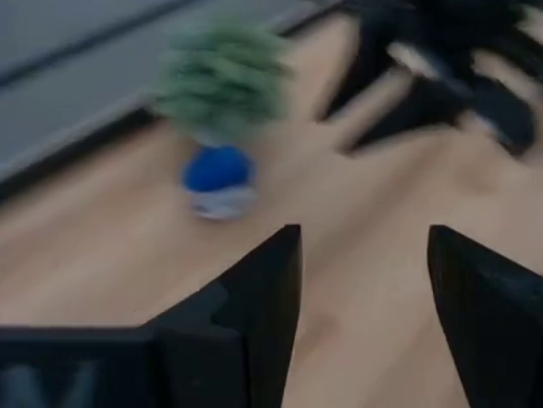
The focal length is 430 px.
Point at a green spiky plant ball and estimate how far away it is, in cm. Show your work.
Pixel: (218, 91)
Edge pixels: (162, 78), (281, 87)
Apparent size = √((281 − 162)² + (87 − 78)²) = 119 px
Real size ≈ 12.0 cm
Depth = focal length × real size ÷ apparent size = 430 × 12.0 ÷ 119 = 43.4 cm
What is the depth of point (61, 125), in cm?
143.8
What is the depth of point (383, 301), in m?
0.457
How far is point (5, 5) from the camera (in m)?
1.687
